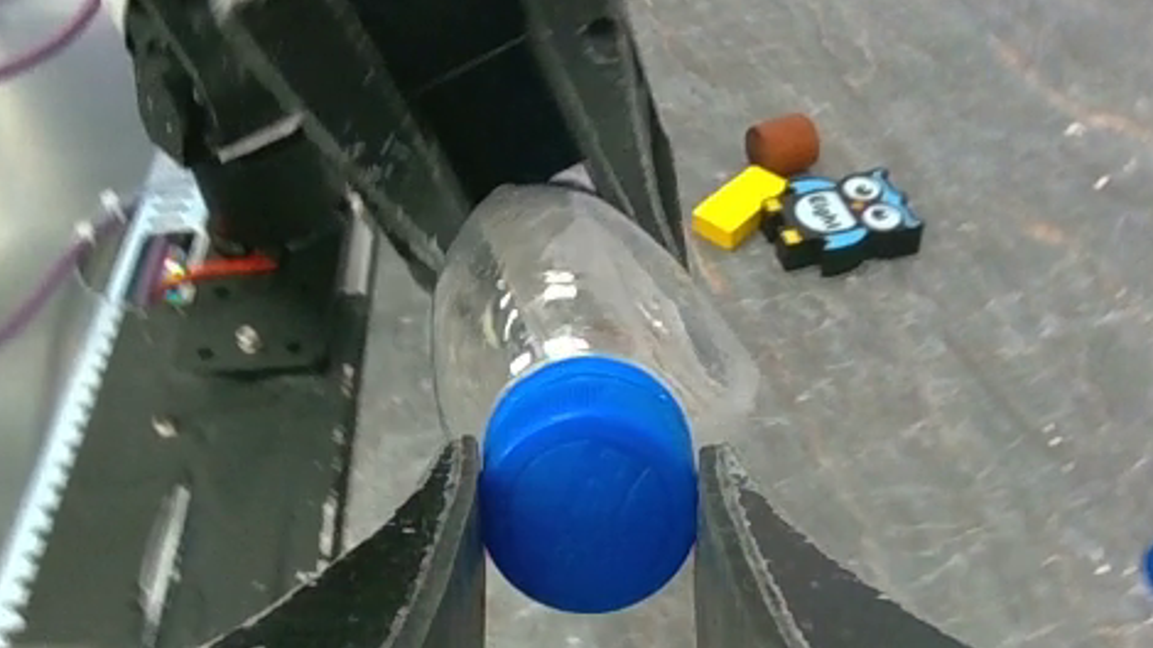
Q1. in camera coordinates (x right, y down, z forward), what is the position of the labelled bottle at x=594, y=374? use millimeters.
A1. (-2, 4, 142)

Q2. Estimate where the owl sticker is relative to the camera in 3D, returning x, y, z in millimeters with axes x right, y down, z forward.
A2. (111, -57, 508)

